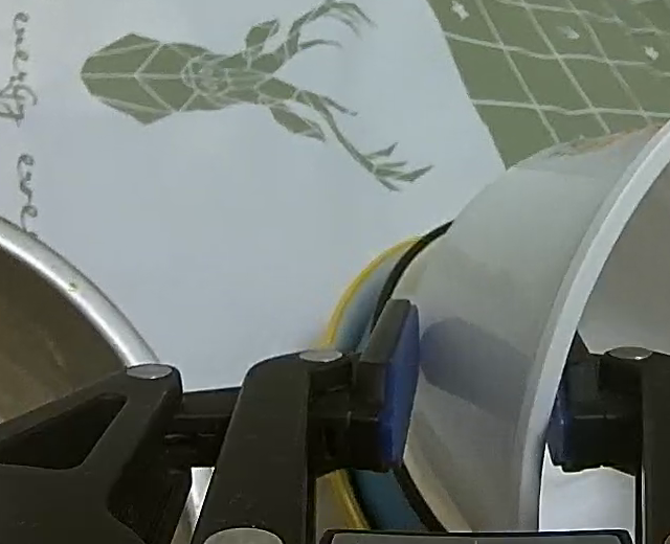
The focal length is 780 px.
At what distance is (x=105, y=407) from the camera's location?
95 millimetres

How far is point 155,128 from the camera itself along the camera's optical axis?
304 mm

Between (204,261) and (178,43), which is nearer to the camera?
(204,261)

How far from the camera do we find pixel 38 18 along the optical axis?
0.304 meters

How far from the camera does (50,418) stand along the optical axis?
0.090 meters

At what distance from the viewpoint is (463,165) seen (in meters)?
0.372

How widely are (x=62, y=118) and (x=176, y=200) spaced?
0.055 metres

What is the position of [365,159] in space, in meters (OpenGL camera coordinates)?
(0.013, 0.050, -0.344)

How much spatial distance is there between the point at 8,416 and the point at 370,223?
0.171 metres

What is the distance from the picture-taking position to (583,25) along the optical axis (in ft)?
1.684

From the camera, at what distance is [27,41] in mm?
297

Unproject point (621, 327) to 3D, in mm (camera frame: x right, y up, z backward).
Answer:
(80, -18, -212)

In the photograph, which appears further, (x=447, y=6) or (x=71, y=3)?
(x=447, y=6)

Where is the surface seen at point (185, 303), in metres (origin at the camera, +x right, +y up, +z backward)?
(-0.052, -0.012, -0.270)

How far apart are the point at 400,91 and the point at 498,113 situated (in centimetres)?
6.2

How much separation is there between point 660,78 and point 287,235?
1.153 feet

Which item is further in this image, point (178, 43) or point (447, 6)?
point (447, 6)

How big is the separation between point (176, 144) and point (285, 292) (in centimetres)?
7.4

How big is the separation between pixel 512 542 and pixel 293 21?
34.3 cm

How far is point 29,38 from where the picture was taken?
0.978 ft

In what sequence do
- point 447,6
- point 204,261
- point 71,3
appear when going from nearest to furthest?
point 204,261, point 71,3, point 447,6

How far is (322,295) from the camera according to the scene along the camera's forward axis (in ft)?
0.972

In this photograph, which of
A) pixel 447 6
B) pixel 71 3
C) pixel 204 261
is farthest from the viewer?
pixel 447 6
